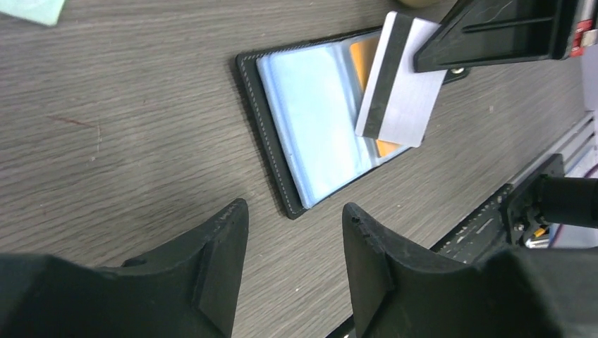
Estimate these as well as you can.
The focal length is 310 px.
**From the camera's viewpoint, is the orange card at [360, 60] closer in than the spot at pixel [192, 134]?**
no

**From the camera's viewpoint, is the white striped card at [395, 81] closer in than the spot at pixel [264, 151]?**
no

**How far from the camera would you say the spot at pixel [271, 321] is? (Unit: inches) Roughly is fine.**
about 8 inches

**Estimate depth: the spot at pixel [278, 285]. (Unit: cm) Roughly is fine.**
about 20 centimeters

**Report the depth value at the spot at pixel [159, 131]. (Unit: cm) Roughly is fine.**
about 15 centimeters

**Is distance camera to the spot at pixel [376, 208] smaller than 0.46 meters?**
yes

